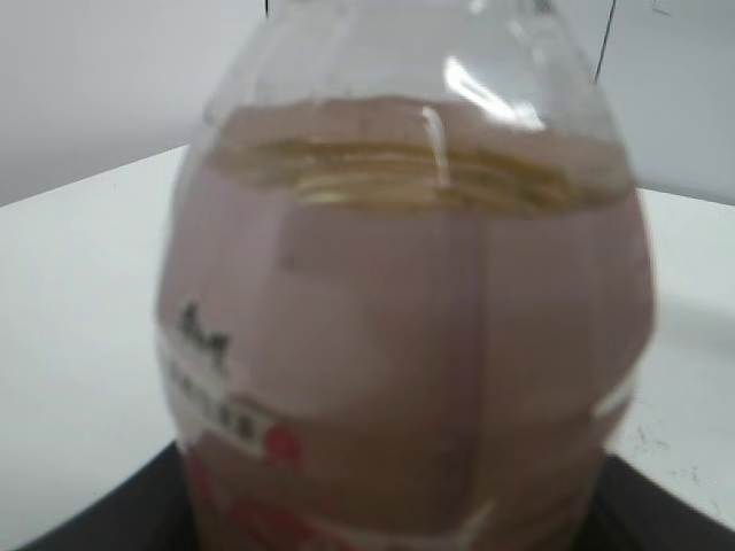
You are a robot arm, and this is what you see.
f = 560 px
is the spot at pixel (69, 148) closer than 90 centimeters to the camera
yes
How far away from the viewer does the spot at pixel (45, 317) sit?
26.9 centimeters
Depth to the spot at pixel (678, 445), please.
21.1 centimeters
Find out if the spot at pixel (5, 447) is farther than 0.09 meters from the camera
yes
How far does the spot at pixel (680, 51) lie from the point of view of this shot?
45.8 centimeters
